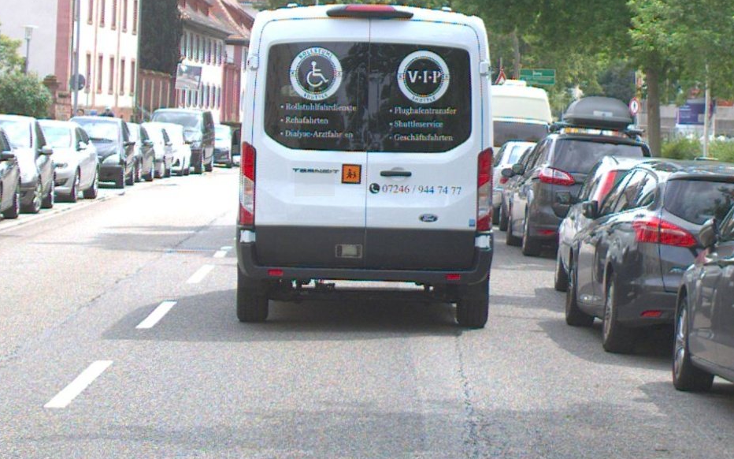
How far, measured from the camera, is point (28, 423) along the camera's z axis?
1425cm

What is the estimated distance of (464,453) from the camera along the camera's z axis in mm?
13009

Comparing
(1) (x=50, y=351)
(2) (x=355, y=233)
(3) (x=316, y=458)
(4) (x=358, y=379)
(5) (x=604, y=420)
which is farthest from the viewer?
(2) (x=355, y=233)

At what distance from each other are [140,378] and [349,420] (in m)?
2.84

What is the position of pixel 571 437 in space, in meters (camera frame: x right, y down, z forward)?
(1.05, 1.06, 13.91)

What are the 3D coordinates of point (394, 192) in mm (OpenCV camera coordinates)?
(204, -274, 20057)

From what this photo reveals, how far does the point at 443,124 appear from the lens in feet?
65.8

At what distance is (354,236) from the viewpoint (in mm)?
20047

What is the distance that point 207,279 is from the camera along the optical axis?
87.6 ft

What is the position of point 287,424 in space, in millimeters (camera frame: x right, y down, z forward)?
(-414, 1019, 14232)

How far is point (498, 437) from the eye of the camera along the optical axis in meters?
13.7

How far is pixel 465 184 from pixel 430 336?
3.90 ft

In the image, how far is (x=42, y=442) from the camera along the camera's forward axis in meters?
13.3

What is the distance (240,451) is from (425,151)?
720 centimetres

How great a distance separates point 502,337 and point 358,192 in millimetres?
1670

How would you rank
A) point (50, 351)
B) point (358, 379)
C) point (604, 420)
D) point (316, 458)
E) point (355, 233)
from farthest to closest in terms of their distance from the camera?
1. point (355, 233)
2. point (50, 351)
3. point (358, 379)
4. point (604, 420)
5. point (316, 458)

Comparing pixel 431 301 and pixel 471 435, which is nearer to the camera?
pixel 471 435

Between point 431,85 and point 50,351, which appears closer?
point 50,351

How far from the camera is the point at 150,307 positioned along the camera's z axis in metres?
23.1

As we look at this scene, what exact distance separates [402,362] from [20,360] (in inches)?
99.7

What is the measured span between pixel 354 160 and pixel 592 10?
1868 inches

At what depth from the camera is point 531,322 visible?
2240cm
